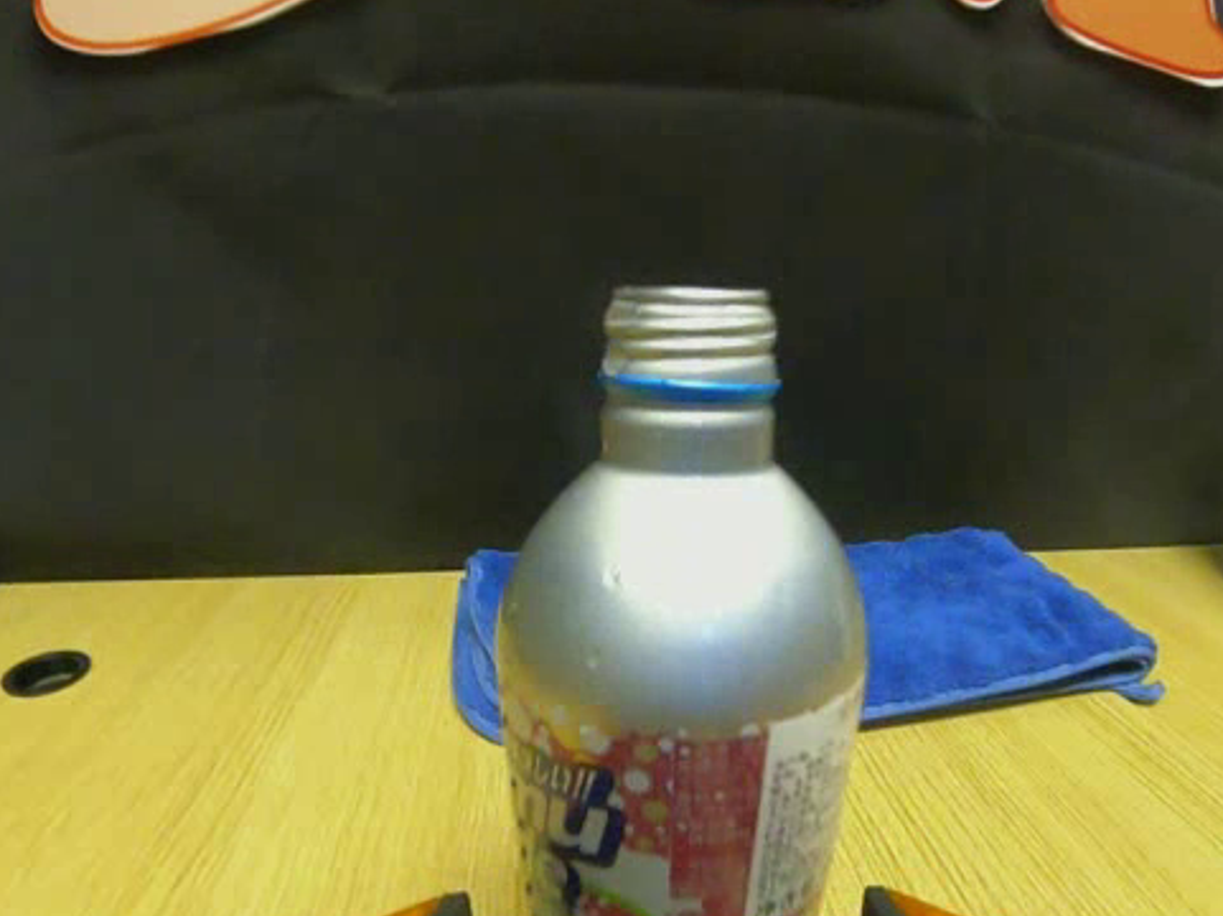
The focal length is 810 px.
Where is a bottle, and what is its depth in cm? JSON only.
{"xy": [677, 642], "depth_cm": 9.3}
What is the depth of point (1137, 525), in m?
0.446
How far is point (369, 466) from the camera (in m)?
0.372
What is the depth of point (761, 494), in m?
0.100
